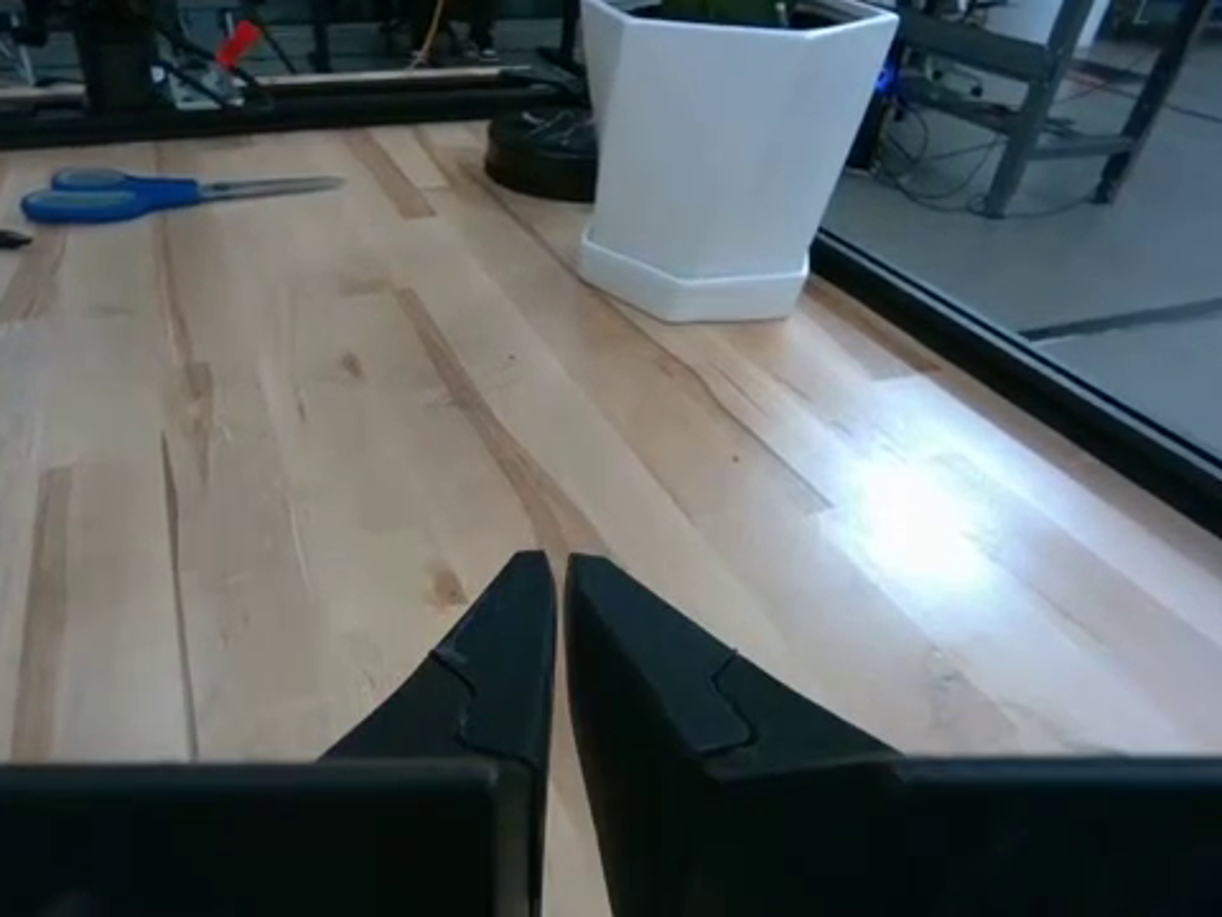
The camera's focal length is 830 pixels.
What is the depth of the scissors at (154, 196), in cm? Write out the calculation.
Real span ≈ 15.3 cm
Edge pixels: (26, 196), (283, 196)
Apparent span = 283 - 26 = 257 px
Distance = focal length · real span / apparent span = 830 · 15.3 / 257 = 49.4 cm
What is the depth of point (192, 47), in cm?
63.4
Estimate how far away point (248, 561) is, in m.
0.27
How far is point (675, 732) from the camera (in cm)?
6.2
